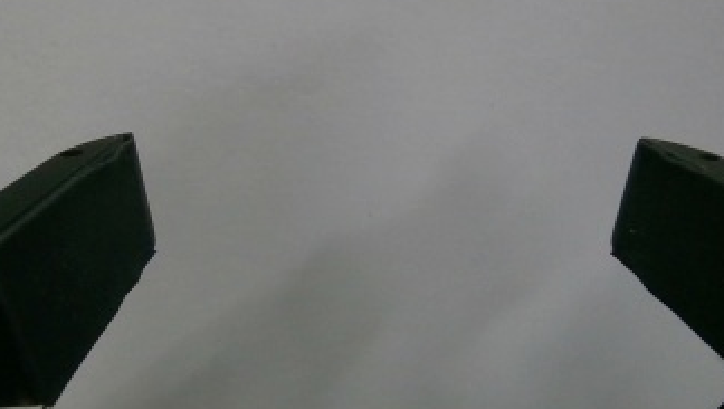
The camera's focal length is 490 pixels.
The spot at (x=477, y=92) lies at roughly 171 mm from the camera.
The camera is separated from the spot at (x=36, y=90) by 162 mm.
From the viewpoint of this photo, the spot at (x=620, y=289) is 146 mm away.
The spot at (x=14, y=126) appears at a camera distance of 157 mm.
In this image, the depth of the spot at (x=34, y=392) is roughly 62 mm.
